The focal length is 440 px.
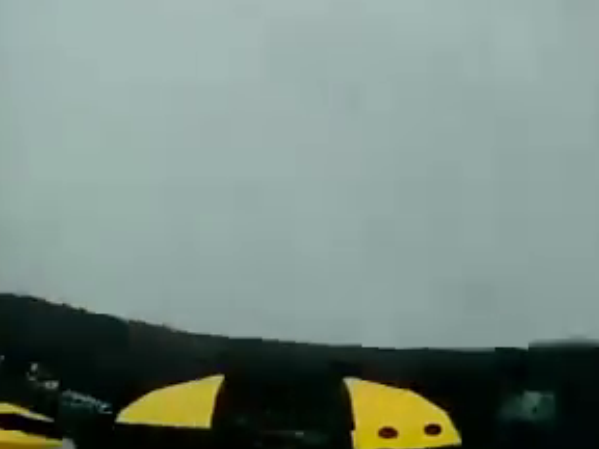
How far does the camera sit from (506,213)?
46.5 cm

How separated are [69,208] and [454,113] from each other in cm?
64.9

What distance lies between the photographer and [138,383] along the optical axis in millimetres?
429

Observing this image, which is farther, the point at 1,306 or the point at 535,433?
the point at 1,306

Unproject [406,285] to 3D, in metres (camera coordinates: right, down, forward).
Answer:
(0.131, 0.077, 0.527)

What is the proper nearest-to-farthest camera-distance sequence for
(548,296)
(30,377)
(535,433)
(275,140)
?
1. (535,433)
2. (30,377)
3. (548,296)
4. (275,140)

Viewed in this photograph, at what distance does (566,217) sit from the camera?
43.8cm

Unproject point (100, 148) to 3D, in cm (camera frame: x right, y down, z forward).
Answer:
(-32.5, -11.9, 66.0)

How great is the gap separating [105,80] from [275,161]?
32.9 centimetres

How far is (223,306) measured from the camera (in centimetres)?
63.1

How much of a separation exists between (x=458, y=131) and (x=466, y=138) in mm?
12

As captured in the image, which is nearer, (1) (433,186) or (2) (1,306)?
(1) (433,186)

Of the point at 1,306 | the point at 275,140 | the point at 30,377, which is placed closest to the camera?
the point at 30,377

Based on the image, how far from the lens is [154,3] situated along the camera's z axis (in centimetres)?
57.3

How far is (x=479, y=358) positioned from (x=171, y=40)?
1.929 feet

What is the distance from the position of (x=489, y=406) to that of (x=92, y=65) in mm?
732

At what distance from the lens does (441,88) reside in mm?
464

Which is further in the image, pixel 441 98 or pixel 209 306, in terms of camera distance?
pixel 209 306

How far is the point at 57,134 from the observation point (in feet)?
2.28

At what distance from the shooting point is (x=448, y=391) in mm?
408

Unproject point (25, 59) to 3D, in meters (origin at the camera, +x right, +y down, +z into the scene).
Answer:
(-0.540, -0.312, 0.698)

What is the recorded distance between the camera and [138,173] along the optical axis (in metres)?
0.64

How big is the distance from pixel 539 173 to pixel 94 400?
1.745 feet
